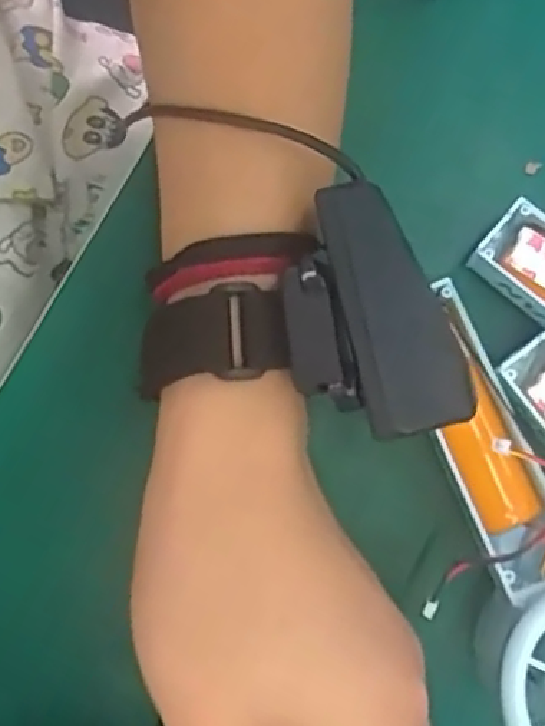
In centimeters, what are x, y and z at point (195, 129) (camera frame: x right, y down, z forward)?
(-2.4, -7.4, 24.7)

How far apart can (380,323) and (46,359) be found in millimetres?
168

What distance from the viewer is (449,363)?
22.9 cm

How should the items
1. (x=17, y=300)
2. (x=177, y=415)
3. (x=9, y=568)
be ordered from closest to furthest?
(x=177, y=415)
(x=9, y=568)
(x=17, y=300)

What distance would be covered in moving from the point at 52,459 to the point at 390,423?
0.566 feet

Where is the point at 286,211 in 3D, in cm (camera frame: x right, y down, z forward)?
(0.4, -4.7, 24.4)

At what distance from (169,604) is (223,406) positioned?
0.169ft

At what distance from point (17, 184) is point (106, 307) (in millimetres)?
145

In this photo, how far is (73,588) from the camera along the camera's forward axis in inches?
13.58

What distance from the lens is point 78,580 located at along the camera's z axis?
0.345m

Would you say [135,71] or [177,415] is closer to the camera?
[177,415]

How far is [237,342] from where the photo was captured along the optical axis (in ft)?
0.767

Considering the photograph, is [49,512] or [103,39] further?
[103,39]

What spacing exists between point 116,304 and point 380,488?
12.3 centimetres

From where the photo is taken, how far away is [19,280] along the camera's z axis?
1.477 feet

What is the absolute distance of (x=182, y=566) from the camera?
0.231 metres

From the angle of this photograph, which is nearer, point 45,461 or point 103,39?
point 45,461

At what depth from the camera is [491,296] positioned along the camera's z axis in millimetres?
299

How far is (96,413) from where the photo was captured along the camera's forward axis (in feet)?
1.130

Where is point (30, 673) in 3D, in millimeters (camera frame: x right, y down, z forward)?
(-91, 111, 337)

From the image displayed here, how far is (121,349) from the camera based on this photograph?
0.335 meters

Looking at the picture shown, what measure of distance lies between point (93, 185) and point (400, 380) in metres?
0.307

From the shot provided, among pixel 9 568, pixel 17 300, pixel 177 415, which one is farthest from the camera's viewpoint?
pixel 17 300
